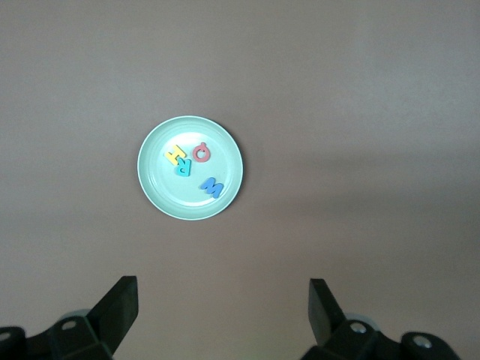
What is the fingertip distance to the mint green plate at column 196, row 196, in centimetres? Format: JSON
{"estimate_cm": 42.4}
